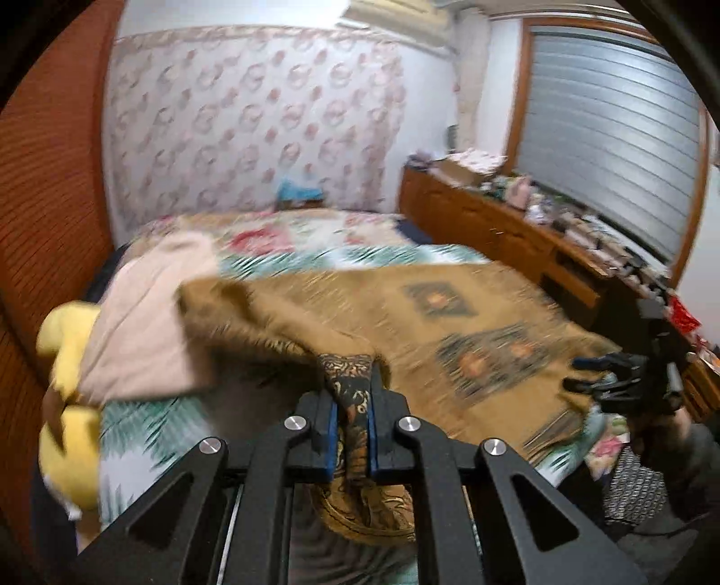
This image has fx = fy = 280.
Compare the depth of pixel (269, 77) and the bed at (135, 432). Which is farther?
Looks like pixel (269, 77).
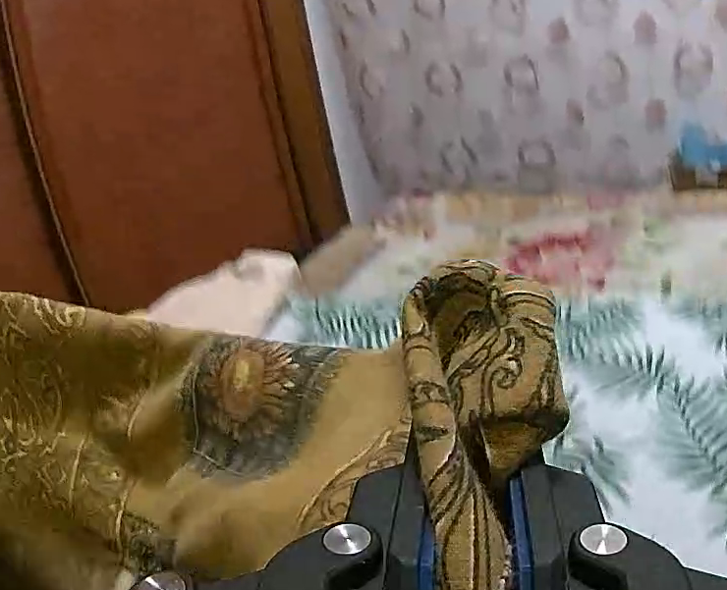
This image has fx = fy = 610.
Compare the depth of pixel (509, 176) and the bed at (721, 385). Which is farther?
Looks like pixel (509, 176).
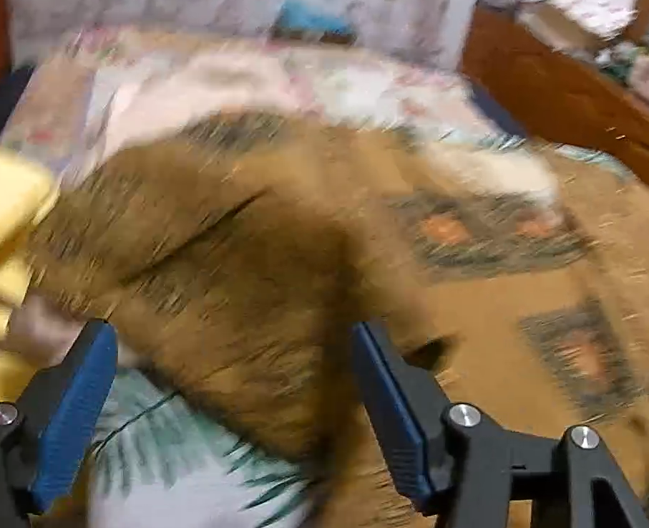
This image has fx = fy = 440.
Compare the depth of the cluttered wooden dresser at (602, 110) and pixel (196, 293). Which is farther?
Looks like the cluttered wooden dresser at (602, 110).
